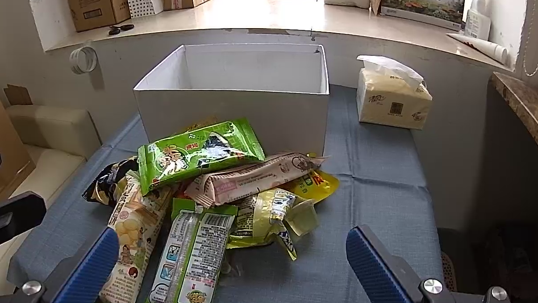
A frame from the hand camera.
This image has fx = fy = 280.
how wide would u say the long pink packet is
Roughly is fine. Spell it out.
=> thirty-four millimetres
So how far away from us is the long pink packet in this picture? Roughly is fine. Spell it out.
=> two hundred ninety millimetres
